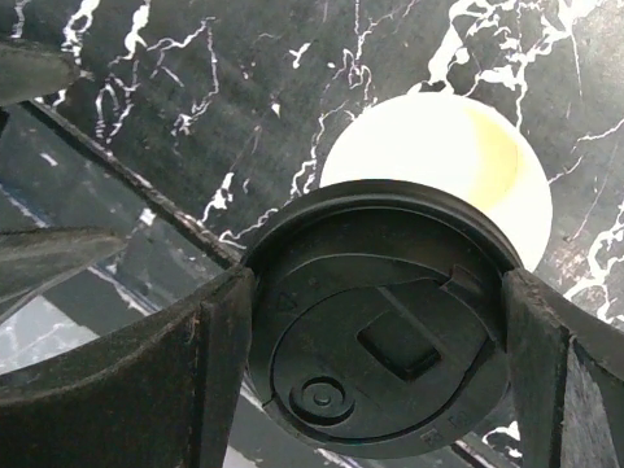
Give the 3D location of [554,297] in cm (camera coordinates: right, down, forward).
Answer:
(5.1, 1.4, 11.3)

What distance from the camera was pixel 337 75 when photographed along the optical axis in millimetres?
317

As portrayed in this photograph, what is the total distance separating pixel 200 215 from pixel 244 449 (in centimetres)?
18.1

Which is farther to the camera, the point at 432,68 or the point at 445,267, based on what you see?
the point at 432,68

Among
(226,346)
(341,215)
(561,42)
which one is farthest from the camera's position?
(561,42)

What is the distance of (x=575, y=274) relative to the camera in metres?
0.304

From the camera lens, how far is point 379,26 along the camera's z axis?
299 mm

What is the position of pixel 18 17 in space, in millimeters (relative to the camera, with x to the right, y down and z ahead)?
(-181, -137, 381)

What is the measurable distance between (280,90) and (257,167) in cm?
5.1

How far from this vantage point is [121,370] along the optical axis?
8.6 centimetres

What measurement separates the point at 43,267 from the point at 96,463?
0.380 ft

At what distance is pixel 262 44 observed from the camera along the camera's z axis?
327 mm

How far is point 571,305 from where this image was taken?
4.21 inches

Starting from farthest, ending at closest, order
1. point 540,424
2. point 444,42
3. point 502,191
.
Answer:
point 444,42
point 502,191
point 540,424

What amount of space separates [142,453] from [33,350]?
436 millimetres

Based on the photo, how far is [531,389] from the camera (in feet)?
0.353

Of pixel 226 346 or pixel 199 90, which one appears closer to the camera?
pixel 226 346

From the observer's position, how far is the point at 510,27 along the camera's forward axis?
0.274 metres

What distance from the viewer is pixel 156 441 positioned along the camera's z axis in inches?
3.57

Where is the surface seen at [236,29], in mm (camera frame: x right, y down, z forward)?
(-42, -118, 330)

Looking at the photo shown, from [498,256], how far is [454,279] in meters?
0.017

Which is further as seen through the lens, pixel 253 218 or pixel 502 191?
pixel 253 218

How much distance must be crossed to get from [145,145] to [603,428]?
1.148 ft
